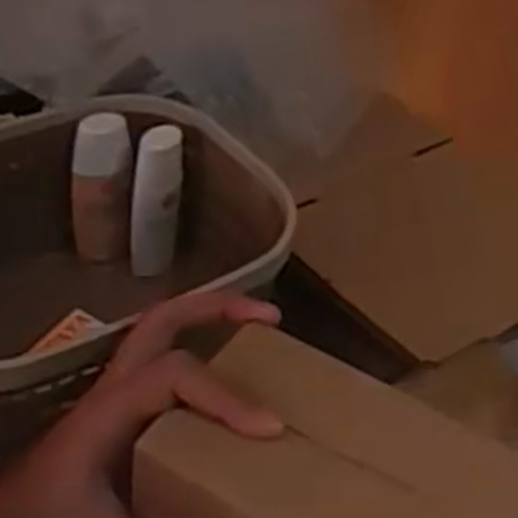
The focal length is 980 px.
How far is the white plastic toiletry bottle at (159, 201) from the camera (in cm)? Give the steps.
Edge pixels: (164, 124), (147, 278)
Physical span ≈ 8.8 cm
Span in the image = √((164 - 147)² + (278 - 124)²) = 155 px
Distance from the camera = focal length × physical span / span in the image = 980 × 8.8 / 155 = 55.6 cm
